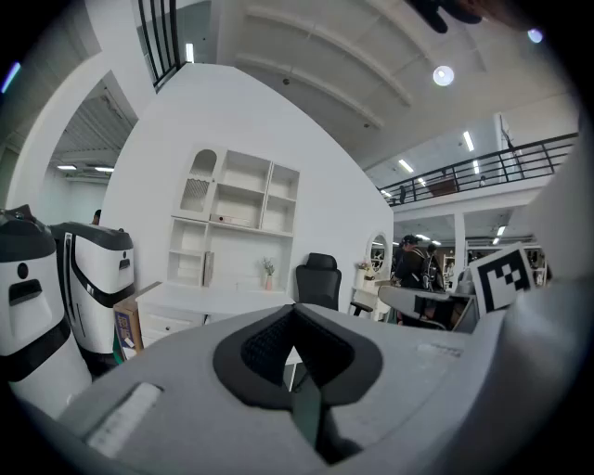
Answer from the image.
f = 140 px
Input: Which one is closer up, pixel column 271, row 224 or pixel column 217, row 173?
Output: pixel column 217, row 173
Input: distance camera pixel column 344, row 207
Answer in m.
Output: 1.82
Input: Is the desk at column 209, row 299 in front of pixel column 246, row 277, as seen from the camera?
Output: Yes.
